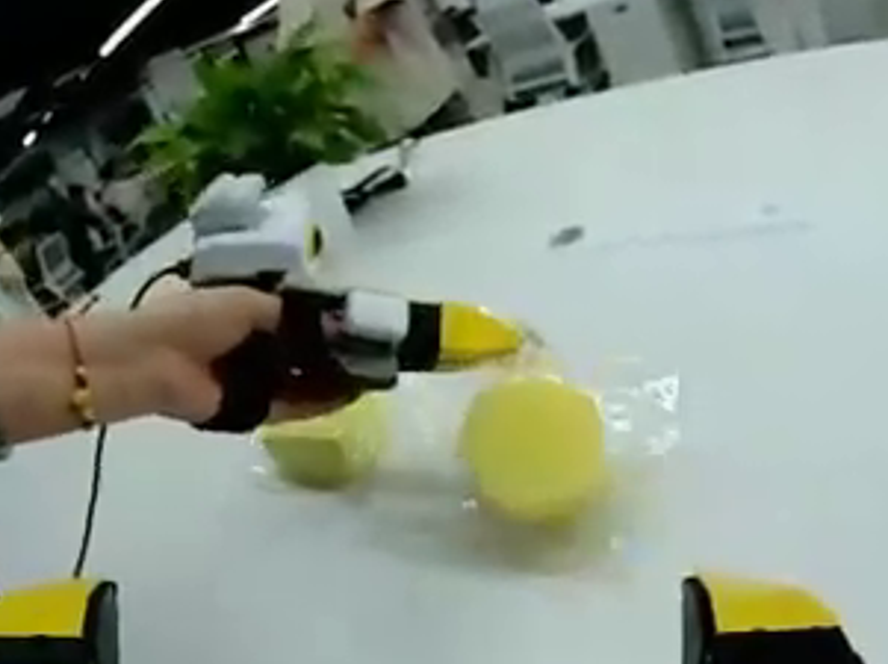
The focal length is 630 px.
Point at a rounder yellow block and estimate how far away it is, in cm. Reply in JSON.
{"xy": [532, 429], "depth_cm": 32.1}
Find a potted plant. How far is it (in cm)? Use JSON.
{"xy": [269, 116], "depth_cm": 83.1}
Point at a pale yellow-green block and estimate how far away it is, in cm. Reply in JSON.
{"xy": [328, 450], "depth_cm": 42.8}
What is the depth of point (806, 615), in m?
0.078
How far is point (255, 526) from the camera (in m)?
0.438
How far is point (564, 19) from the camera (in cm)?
302.6
